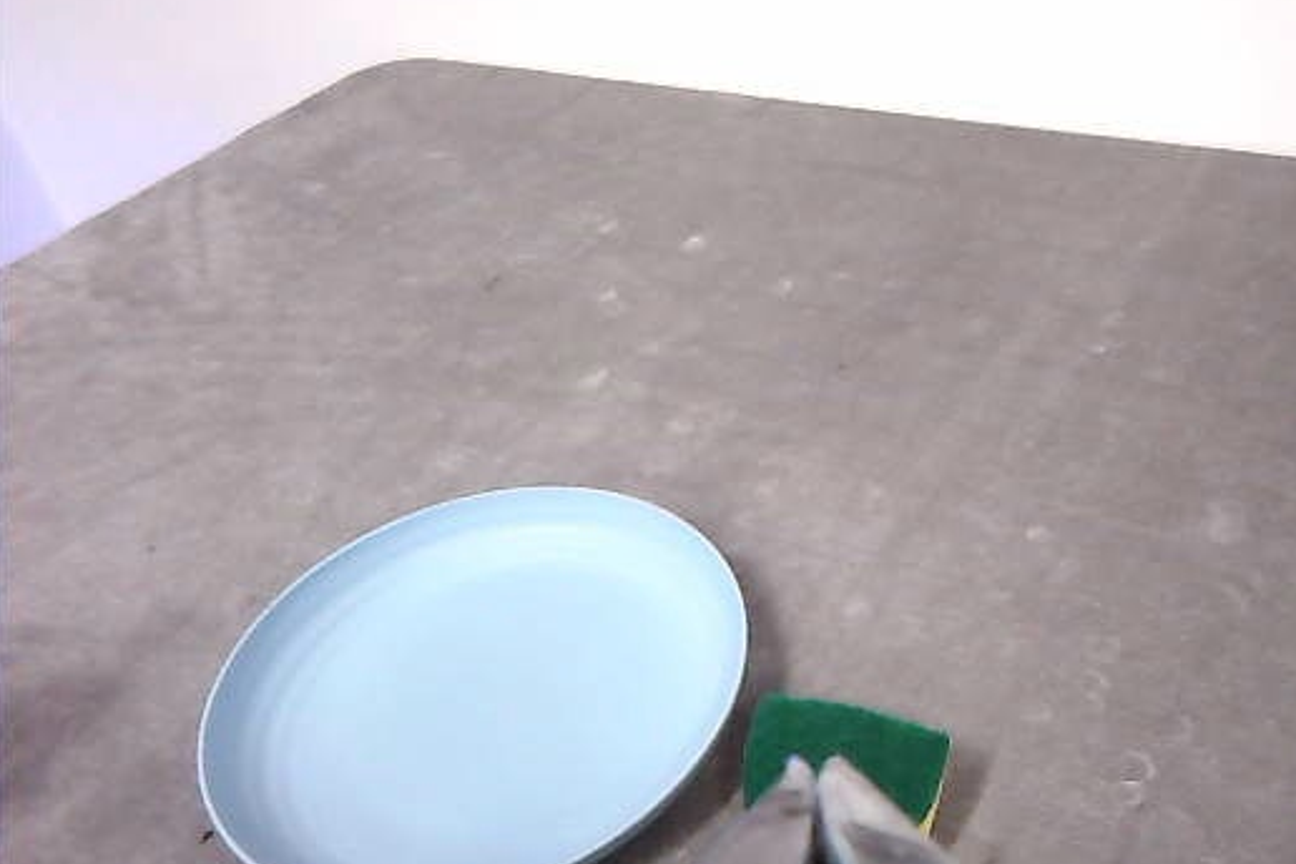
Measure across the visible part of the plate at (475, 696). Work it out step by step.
True size: about 19.5 cm
Edges: (199, 778), (749, 628)
Size in pixels = sqrt((749 - 199)^2 + (778 - 628)^2) = 570 px
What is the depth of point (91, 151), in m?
1.251
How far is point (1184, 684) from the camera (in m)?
0.410
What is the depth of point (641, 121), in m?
0.811
